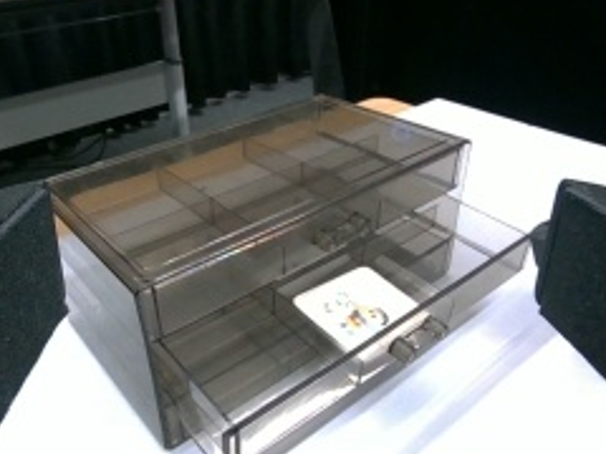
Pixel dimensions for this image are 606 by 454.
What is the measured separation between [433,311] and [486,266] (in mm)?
43

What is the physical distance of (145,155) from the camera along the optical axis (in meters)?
0.346

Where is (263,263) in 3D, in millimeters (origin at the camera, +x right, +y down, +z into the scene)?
(-20, 18, 268)

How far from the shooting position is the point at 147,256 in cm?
26.4

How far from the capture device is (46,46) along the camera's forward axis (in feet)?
6.361

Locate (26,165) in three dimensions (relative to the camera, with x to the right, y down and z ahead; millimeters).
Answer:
(-1073, -240, 2046)

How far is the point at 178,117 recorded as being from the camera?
194.8 centimetres

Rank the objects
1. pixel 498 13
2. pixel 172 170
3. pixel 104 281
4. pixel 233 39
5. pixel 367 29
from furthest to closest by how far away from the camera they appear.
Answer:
pixel 233 39 > pixel 367 29 > pixel 498 13 > pixel 172 170 > pixel 104 281

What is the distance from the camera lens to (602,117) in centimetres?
119.0

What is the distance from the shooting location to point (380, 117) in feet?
1.288

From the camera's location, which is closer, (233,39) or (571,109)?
(571,109)

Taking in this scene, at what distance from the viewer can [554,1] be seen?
4.024ft

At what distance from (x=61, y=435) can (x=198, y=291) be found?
0.119m

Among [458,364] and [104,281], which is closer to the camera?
[104,281]

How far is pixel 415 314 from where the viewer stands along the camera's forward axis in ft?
0.894

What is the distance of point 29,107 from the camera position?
5.334 ft

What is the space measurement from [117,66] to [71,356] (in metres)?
2.066

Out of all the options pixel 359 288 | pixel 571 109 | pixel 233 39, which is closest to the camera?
pixel 359 288

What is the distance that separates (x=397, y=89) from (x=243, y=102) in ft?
3.829

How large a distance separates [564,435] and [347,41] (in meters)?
1.550

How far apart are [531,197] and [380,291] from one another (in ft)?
0.826

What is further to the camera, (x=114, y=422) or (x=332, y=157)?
(x=332, y=157)

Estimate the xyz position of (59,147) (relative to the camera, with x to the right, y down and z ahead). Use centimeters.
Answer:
(-97.6, -31.9, 212.4)
